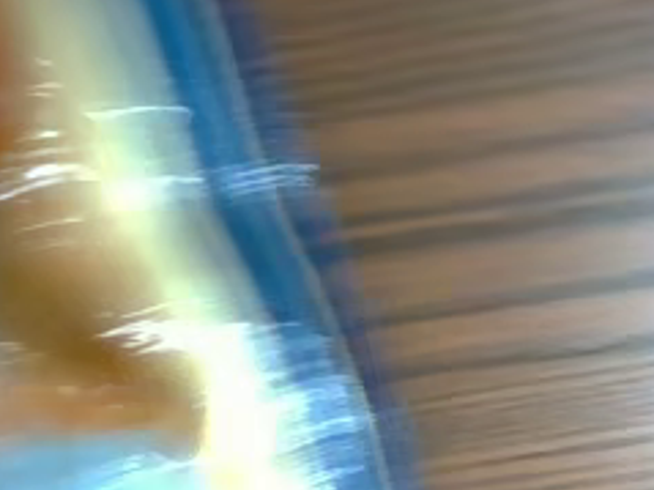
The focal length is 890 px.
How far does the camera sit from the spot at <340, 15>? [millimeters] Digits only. 101
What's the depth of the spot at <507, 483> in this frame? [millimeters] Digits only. 130
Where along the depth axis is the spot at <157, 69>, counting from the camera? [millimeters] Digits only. 100
